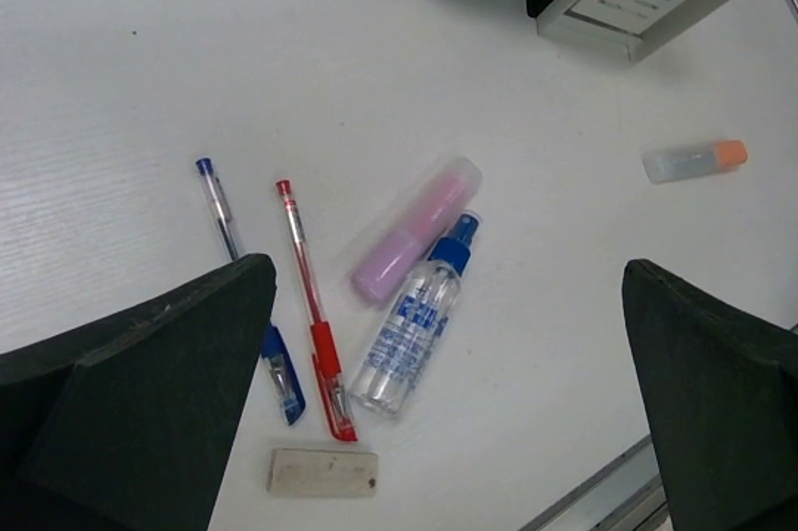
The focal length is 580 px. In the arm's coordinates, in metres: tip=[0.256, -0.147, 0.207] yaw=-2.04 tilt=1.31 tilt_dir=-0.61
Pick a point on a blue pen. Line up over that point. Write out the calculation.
Blue pen: pixel (273, 351)
Going straight down, the gripper lands at: (290, 353)
Offset right in the image ≈ -0.008 m
Offset up in the image ≈ -0.001 m
Image right, in the arm's axes = (cos(yaw), sin(yaw)) = (cos(-2.04), sin(-2.04)) = (-0.452, -0.892)
Image up, in the arm's axes = (-sin(yaw), cos(yaw)) = (0.892, -0.452)
Move = offset right × image right + offset up × image up = -0.008 × (-0.452, -0.892) + (-0.001) × (0.892, -0.452) = (0.003, 0.008) m
Target = tip + move = (0.256, -0.147) + (0.003, 0.008) = (0.259, -0.139) m
Distance to move = √(0.003² + 0.008²) = 0.009 m
Lined up before the move (within 0.02 m)? 0.009 < 0.02, so yes
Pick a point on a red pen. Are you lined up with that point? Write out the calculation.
Red pen: pixel (326, 362)
Going straight down, the gripper lands at: (290, 353)
Offset right in the image ≈ 0.020 m
Offset up in the image ≈ -0.003 m
Image right, in the arm's axes = (cos(yaw), sin(yaw)) = (cos(-2.04), sin(-2.04)) = (-0.452, -0.892)
Image up, in the arm's axes = (-sin(yaw), cos(yaw)) = (0.892, -0.452)
Move = offset right × image right + offset up × image up = 0.020 × (-0.452, -0.892) + (-0.003) × (0.892, -0.452) = (-0.012, -0.016) m
Target = tip + move = (0.256, -0.147) + (-0.012, -0.016) = (0.244, -0.163) m
Distance to move = √((-0.012)² + (-0.016)²) = 0.02000 m
Lined up (within 0.02 m)? 0.02000 ≥ 0.02, so no
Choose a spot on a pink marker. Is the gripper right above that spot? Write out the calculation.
Pink marker: pixel (444, 199)
Going straight down, the gripper lands at: (290, 353)
Offset right in the image ≈ 0.083 m
Offset up in the image ≈ 0.098 m
Image right, in the arm's axes = (cos(yaw), sin(yaw)) = (cos(-2.04), sin(-2.04)) = (-0.452, -0.892)
Image up, in the arm's axes = (-sin(yaw), cos(yaw)) = (0.892, -0.452)
Move = offset right × image right + offset up × image up = 0.083 × (-0.452, -0.892) + 0.098 × (0.892, -0.452) = (0.050, -0.118) m
Target = tip + move = (0.256, -0.147) + (0.050, -0.118) = (0.306, -0.265) m
Distance to move = √(0.050² + (-0.118)²) = 0.128 m
Lined up (within 0.02 m)? 0.128 ≥ 0.02, so no
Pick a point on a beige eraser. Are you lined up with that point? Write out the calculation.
Beige eraser: pixel (300, 474)
Going straight down, the gripper lands at: (290, 353)
Offset right in the image ≈ 0.012 m
Offset up in the image ≈ -0.058 m
Image right, in the arm's axes = (cos(yaw), sin(yaw)) = (cos(-2.04), sin(-2.04)) = (-0.452, -0.892)
Image up, in the arm's axes = (-sin(yaw), cos(yaw)) = (0.892, -0.452)
Move = offset right × image right + offset up × image up = 0.012 × (-0.452, -0.892) + (-0.058) × (0.892, -0.452) = (-0.057, 0.016) m
Target = tip + move = (0.256, -0.147) + (-0.057, 0.016) = (0.199, -0.131) m
Distance to move = √((-0.057)² + 0.016²) = 0.059 m
Lined up (within 0.02 m)? 0.059 ≥ 0.02, so no
